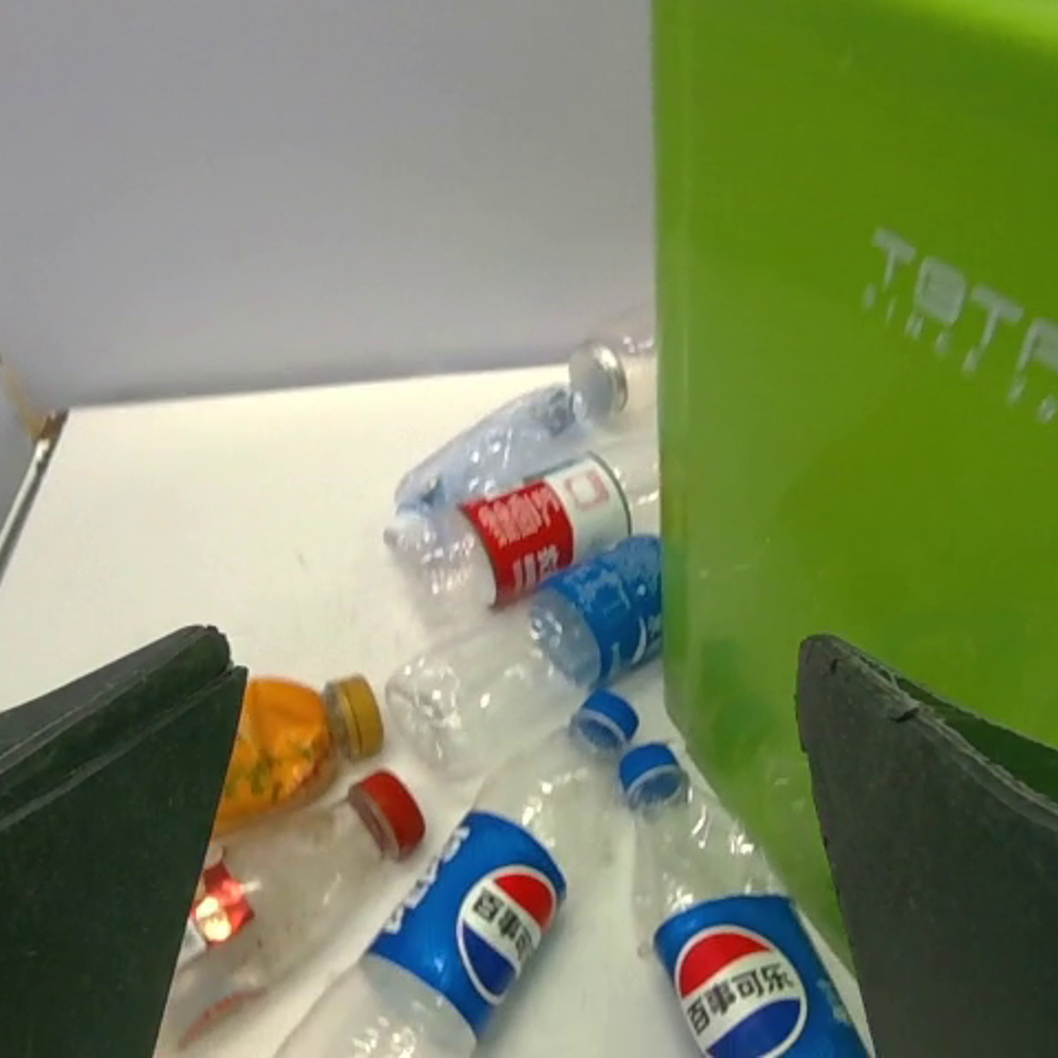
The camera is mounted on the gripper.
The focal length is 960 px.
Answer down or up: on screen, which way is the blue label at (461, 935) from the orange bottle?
down
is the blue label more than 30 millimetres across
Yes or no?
yes
